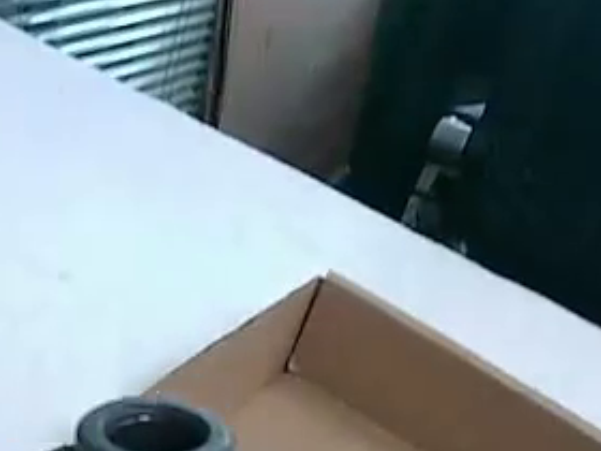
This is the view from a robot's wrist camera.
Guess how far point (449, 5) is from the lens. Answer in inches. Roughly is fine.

57 in

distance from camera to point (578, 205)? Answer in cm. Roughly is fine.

76 cm

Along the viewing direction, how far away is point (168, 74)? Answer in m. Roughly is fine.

1.05 m

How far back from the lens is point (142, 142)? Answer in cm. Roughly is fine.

48 cm

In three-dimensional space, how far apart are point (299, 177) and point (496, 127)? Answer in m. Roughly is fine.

0.32 m

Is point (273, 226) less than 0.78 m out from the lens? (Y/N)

Y

